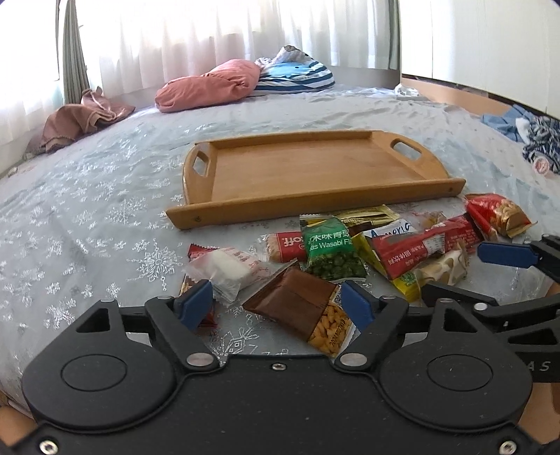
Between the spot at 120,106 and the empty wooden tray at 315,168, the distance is 151.8 centimetres.
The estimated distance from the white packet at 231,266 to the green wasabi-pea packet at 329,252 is 7.2 centimetres.
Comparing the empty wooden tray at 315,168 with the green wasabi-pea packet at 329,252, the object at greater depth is the empty wooden tray.
